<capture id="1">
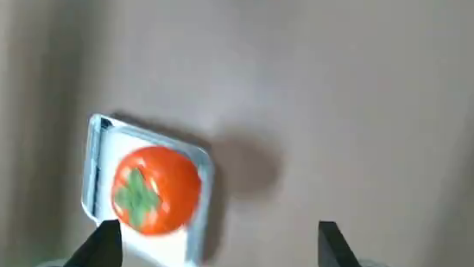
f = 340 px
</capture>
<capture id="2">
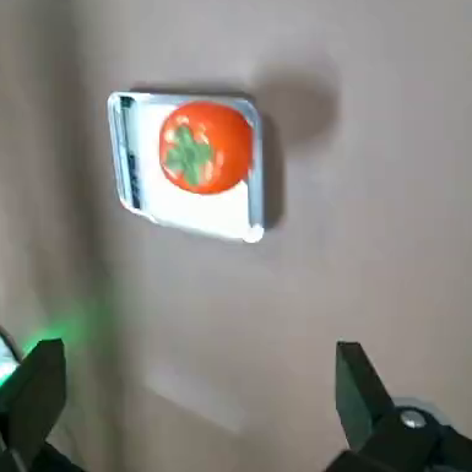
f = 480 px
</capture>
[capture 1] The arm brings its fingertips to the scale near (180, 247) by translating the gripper 6.7 centimetres to the left, 15.3 centimetres down and 24.9 centimetres forward.
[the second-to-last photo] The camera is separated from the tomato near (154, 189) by 32.5 centimetres.
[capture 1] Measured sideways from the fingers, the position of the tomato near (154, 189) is 7.6 centimetres to the left.
